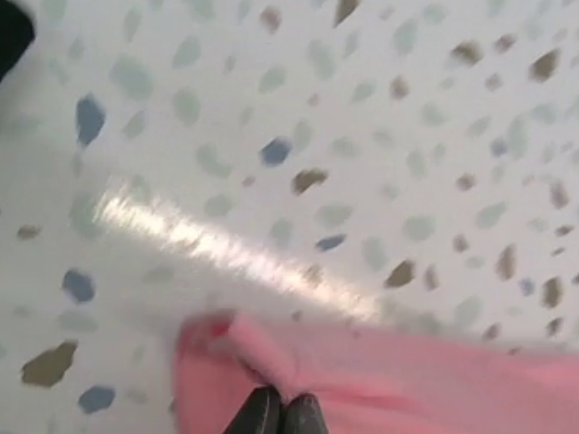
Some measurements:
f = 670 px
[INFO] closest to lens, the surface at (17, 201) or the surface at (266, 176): surface at (17, 201)
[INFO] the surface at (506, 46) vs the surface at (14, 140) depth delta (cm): 10.7
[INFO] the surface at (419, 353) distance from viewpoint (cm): 34.9
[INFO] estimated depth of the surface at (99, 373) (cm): 29.7
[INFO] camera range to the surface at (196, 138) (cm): 32.3
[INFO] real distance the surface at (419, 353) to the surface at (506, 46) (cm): 19.0
